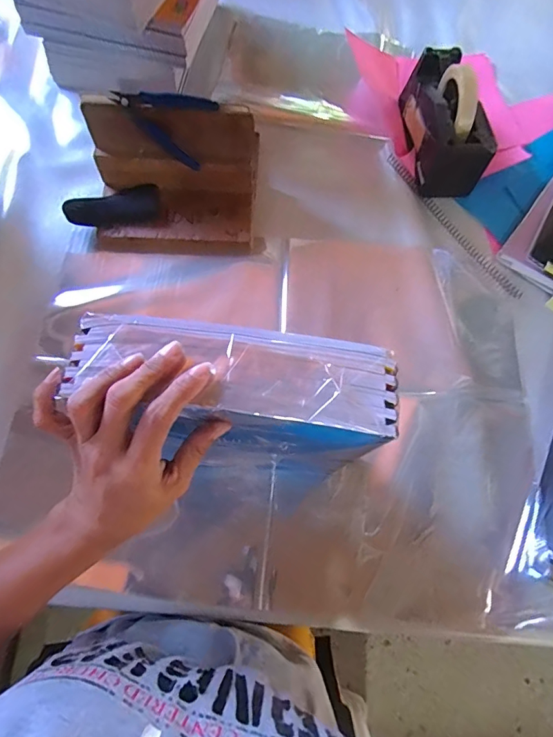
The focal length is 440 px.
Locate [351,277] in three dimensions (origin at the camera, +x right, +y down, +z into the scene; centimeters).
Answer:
(10.2, -12.4, 60.1)

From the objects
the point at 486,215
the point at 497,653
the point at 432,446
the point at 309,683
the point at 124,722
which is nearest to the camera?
the point at 124,722

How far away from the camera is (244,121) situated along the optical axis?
1.744 ft

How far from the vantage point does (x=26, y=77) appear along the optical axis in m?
0.69

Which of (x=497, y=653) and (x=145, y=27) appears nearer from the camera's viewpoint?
(x=145, y=27)

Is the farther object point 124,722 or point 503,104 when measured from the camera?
point 503,104

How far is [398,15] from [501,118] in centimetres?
28.3

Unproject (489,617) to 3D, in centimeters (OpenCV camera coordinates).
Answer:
(22.3, 26.0, 46.2)

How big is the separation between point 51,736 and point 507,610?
43.8 centimetres

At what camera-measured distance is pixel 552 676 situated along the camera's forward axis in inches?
43.57

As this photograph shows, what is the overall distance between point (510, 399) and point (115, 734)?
50.7 cm

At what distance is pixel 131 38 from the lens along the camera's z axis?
0.60 meters

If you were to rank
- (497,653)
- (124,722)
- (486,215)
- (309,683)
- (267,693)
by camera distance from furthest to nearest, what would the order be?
(497,653) > (486,215) > (309,683) > (267,693) > (124,722)

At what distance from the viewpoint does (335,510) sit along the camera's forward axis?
500mm

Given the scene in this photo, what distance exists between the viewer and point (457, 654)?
3.818 ft

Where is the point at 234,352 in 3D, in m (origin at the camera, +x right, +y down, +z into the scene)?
(-0.027, -0.011, 0.285)

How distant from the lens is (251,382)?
0.28m

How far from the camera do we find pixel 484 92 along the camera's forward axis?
70.2 cm

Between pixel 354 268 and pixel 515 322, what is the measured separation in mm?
221

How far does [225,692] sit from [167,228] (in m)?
0.52

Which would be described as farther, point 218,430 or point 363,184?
point 363,184

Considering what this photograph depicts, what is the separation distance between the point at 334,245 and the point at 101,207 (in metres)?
0.32

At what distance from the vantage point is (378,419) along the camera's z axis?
275 millimetres
